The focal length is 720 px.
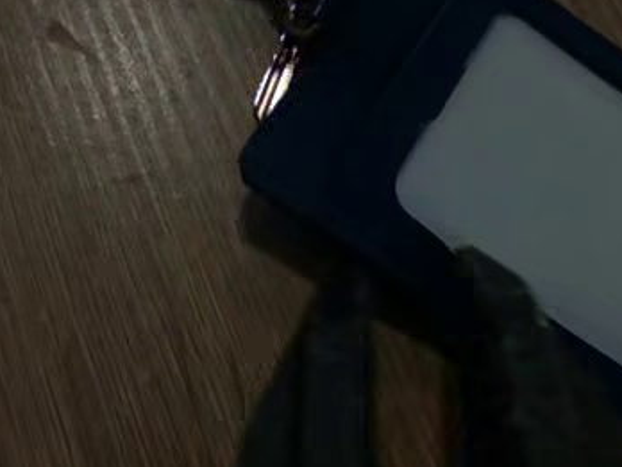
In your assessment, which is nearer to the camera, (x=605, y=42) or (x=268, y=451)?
(x=268, y=451)

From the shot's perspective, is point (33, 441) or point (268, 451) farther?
point (33, 441)

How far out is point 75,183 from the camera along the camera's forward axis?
0.367ft

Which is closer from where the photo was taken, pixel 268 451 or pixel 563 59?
pixel 268 451

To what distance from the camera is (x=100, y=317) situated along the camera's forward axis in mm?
107

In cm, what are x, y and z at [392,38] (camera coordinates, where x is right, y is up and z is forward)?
(1.3, 3.2, 11.2)

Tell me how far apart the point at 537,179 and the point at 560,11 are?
32 millimetres

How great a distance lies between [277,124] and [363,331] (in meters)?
0.037

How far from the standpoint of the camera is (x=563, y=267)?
0.109 m

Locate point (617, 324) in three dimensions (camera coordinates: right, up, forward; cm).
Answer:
(4.8, -1.4, 10.8)

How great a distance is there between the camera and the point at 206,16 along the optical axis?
12.3cm

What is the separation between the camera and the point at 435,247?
0.105 metres

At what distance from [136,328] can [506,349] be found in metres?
0.056

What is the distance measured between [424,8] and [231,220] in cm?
4.7

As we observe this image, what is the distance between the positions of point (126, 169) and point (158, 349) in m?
0.029

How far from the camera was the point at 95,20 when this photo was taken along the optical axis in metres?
0.119

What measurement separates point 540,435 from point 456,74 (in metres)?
0.064

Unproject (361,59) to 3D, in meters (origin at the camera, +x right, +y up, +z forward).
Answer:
(0.008, 0.027, 0.110)

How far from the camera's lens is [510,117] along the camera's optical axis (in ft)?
0.377

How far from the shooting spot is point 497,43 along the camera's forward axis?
4.61 inches

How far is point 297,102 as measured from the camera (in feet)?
0.343
